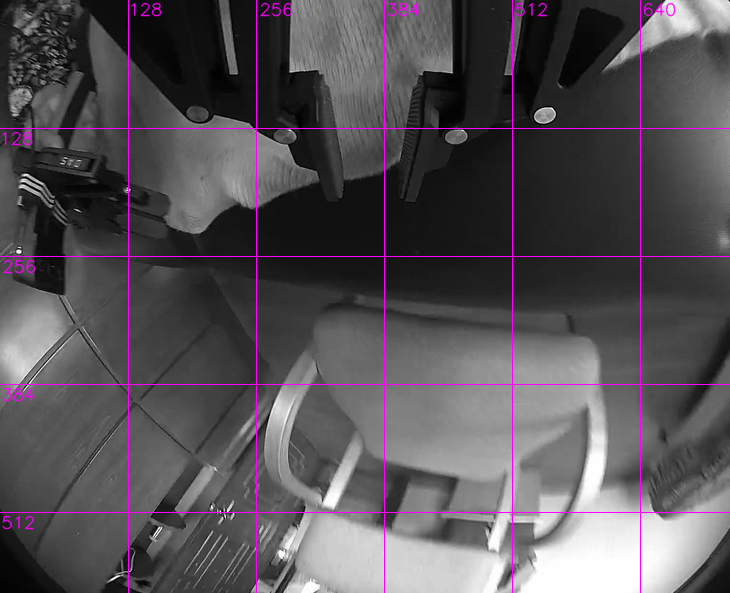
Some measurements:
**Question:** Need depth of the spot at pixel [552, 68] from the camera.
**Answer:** Approx. 4.1 centimeters.

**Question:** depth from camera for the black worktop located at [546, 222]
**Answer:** Approx. 14.8 centimeters.

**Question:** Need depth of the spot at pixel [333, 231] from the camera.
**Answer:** Approx. 21.1 centimeters.

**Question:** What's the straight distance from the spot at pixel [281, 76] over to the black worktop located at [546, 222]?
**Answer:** Approx. 16.1 centimeters.

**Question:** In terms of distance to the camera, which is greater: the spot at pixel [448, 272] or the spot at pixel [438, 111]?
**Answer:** The spot at pixel [448, 272].

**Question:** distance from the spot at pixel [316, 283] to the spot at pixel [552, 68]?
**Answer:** Approx. 23.4 centimeters.

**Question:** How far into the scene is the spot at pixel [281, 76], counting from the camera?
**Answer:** Approx. 5.4 centimeters.

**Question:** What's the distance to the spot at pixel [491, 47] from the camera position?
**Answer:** Approx. 3.9 centimeters.

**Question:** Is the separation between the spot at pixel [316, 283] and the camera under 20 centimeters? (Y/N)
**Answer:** N.

